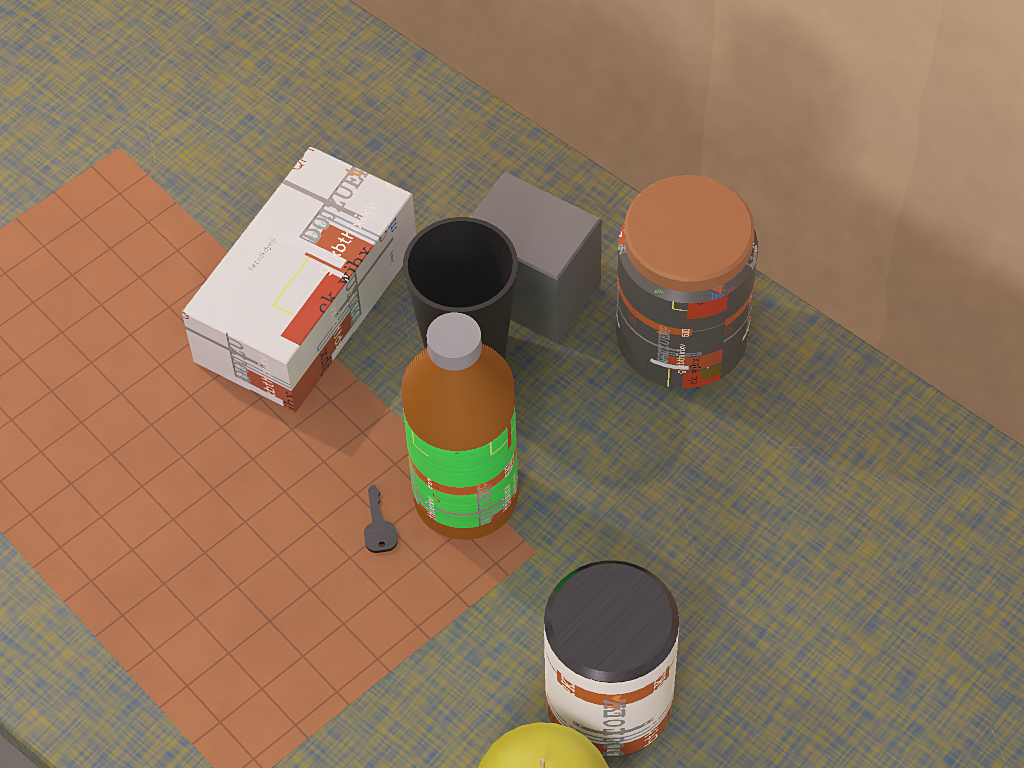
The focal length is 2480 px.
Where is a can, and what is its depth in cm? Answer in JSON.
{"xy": [611, 655], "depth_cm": 133.9}
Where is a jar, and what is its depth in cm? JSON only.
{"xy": [685, 281], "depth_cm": 145.4}
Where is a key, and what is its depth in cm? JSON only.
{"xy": [378, 527], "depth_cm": 150.5}
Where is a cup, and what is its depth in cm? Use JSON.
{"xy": [463, 276], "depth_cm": 154.1}
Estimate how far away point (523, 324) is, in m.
1.581
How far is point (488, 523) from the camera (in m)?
1.492
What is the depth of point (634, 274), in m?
1.477
